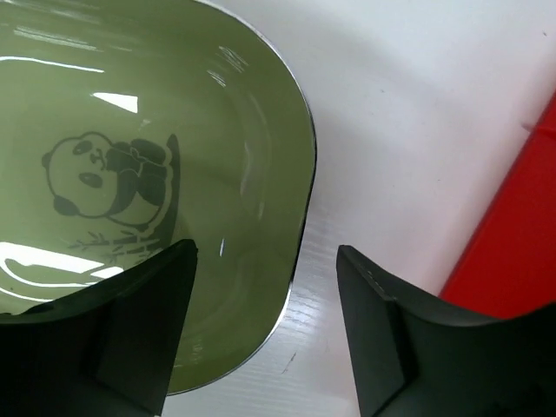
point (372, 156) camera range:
165 mm
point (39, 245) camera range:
136 mm
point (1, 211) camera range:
128 mm
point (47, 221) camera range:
134 mm
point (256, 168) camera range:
143 mm
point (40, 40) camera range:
111 mm
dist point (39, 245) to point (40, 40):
77 mm
